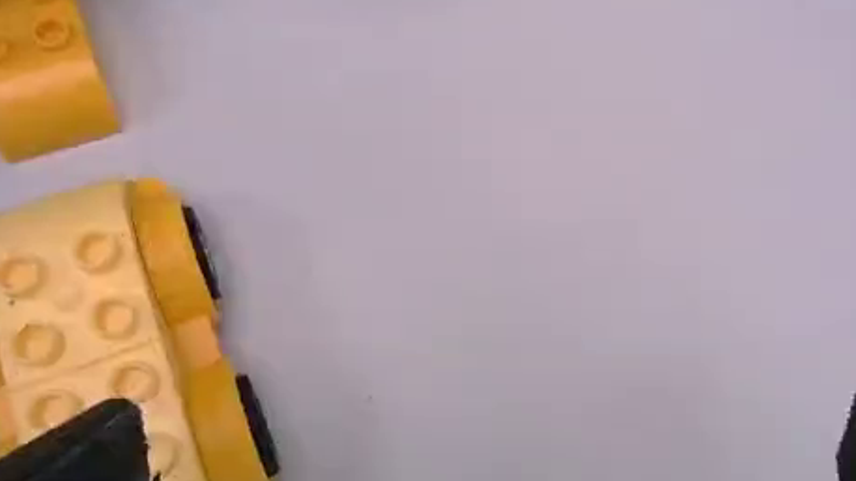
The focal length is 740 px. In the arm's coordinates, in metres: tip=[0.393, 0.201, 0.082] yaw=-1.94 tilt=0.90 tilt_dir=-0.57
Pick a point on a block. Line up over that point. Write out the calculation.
Block: pixel (32, 75)
Where the gripper would land: (398, 470)
Gap right in the picture ≈ -0.107 m
Gap up in the picture ≈ 0.099 m
Picture right, in the arm's axes = (cos(yaw), sin(yaw)) = (cos(-1.94), sin(-1.94)) = (-0.361, -0.933)
Picture up, in the arm's axes = (-sin(yaw), cos(yaw)) = (0.933, -0.361)
Move = gap right * picture right + gap up * picture up = -0.107 * (-0.361, -0.933) + 0.099 * (0.933, -0.361) = (0.131, 0.064) m
Target = tip + move = (0.393, 0.201) + (0.131, 0.064) = (0.524, 0.265) m
Distance to move = sqrt(0.131^2 + 0.064^2) = 0.146 m
Lined up already (within 0.02 m)? 0.146 >= 0.02, so no
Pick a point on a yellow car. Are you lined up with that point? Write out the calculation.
Yellow car: pixel (77, 294)
Where the gripper would land: (398, 470)
Gap right in the picture ≈ -0.078 m
Gap up in the picture ≈ 0.034 m
Picture right, in the arm's axes = (cos(yaw), sin(yaw)) = (cos(-1.94), sin(-1.94)) = (-0.361, -0.933)
Picture up, in the arm's axes = (-sin(yaw), cos(yaw)) = (0.933, -0.361)
Move = gap right * picture right + gap up * picture up = -0.078 * (-0.361, -0.933) + 0.034 * (0.933, -0.361) = (0.060, 0.061) m
Target = tip + move = (0.393, 0.201) + (0.060, 0.061) = (0.453, 0.262) m
Distance to move = sqrt(0.060^2 + 0.061^2) = 0.086 m
Lined up (within 0.02 m)? 0.086 >= 0.02, so no
